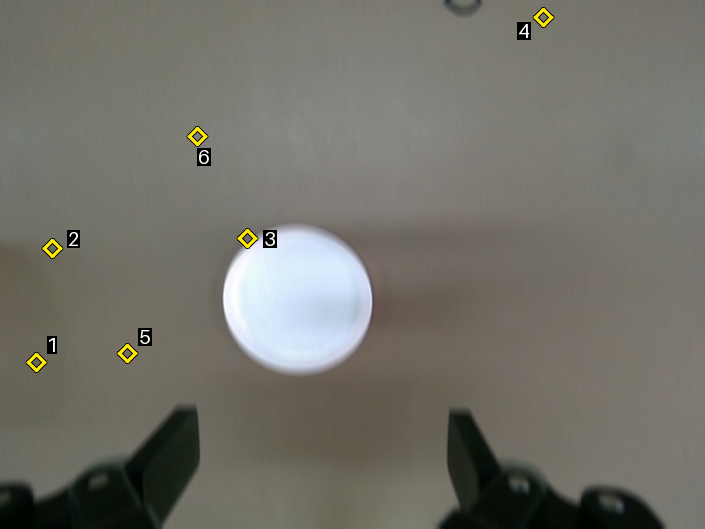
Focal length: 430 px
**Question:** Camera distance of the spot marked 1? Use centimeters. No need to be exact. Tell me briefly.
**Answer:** 57 centimetres, roughly.

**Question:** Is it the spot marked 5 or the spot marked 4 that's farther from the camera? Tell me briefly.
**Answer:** Probably the spot marked 5.

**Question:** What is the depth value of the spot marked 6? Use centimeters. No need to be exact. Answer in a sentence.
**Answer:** It's about 51 centimetres away.

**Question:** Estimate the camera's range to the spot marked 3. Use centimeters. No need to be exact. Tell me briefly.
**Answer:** 53 centimetres, roughly.

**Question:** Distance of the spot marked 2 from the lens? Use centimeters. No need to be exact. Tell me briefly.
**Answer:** Approximately 54 centimetres.

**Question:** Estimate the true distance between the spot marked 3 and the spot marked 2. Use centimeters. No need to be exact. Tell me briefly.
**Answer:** About 25 centimetres apart.

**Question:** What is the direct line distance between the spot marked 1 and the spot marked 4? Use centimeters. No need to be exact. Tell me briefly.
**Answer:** About 77 centimetres, straight-line.

